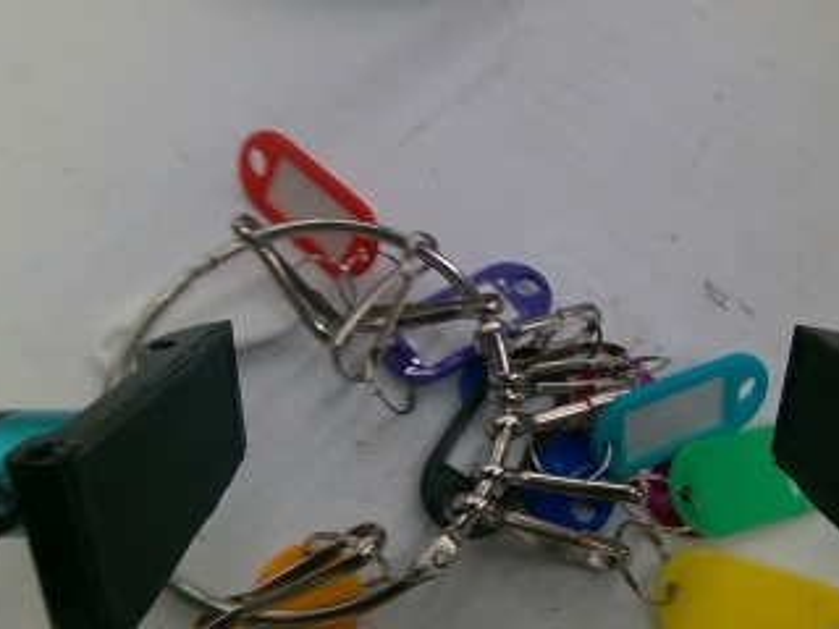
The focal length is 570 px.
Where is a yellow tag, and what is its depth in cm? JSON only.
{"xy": [727, 593], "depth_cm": 11.7}
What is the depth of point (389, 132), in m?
0.173
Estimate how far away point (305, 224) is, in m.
0.138
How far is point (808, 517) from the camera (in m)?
0.139
